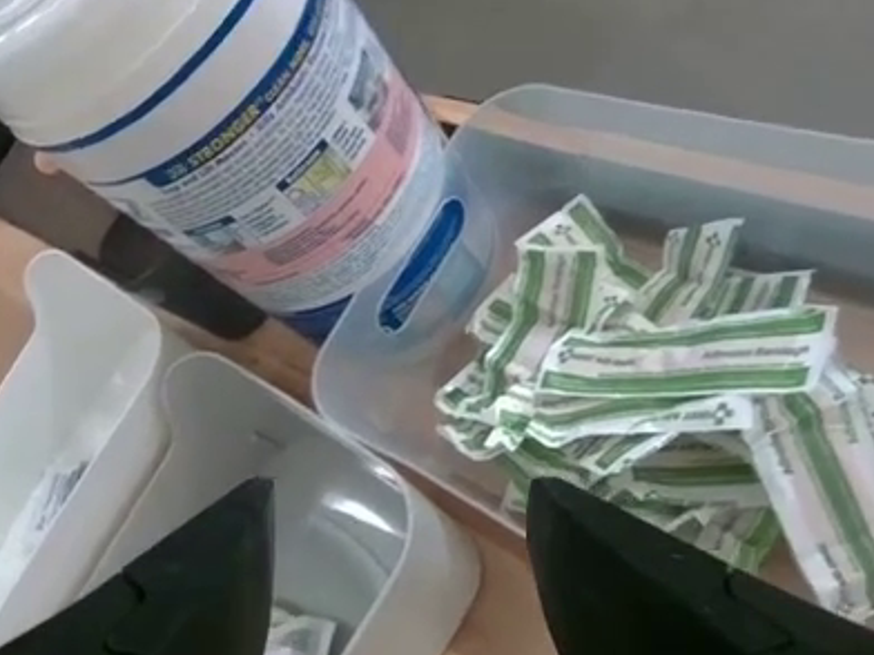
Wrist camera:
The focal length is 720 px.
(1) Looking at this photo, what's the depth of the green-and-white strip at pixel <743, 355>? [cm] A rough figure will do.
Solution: About 20 centimeters.
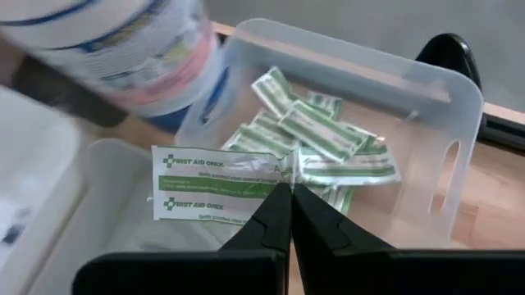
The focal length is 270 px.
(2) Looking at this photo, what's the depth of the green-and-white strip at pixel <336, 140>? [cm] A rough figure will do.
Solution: About 24 centimeters.
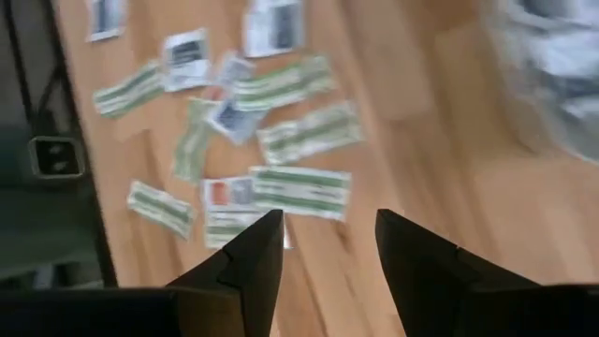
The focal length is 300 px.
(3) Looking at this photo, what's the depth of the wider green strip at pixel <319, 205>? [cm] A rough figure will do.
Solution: About 25 centimeters.
